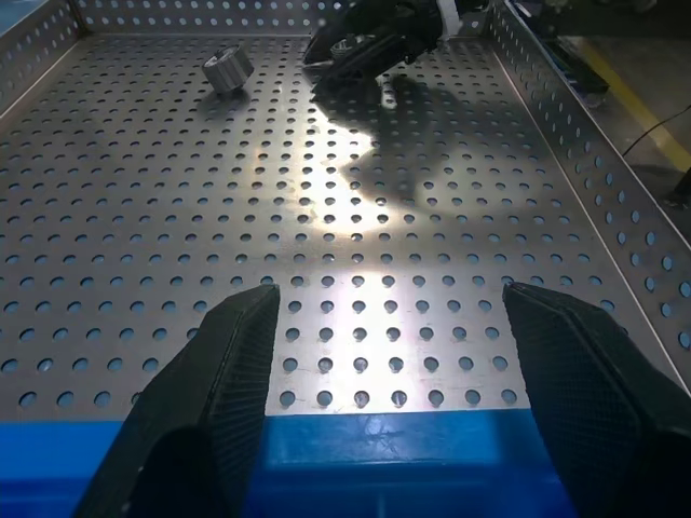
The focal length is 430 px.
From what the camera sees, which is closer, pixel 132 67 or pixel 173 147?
pixel 173 147

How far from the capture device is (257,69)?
0.368 m

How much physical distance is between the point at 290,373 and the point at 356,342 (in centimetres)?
3.2

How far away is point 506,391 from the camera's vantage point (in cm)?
17.5

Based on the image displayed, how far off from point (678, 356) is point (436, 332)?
10.5 cm

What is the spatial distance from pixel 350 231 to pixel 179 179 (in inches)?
4.57

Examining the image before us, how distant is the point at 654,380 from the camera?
6.4cm

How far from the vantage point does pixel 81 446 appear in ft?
0.323

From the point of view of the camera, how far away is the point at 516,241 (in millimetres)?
235

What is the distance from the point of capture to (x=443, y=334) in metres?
0.193

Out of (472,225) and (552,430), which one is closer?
(552,430)

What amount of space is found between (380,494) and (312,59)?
0.355 metres

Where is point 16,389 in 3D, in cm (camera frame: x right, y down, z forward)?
(-13.8, 5.4, 17.5)

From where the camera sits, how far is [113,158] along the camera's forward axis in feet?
0.922

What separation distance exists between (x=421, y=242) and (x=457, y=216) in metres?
0.032

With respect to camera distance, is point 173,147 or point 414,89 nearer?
point 173,147

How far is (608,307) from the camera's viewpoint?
0.681ft

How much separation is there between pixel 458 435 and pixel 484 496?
0.025 m

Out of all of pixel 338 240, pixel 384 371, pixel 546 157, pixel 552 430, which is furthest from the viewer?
pixel 546 157

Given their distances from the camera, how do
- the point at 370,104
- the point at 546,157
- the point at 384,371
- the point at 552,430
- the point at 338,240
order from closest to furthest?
1. the point at 552,430
2. the point at 384,371
3. the point at 338,240
4. the point at 546,157
5. the point at 370,104

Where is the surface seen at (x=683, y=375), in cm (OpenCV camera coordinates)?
(14.3, 4.8, 17.7)

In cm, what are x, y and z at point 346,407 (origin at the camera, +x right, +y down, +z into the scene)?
(0.0, 5.9, 17.1)

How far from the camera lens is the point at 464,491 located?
109mm
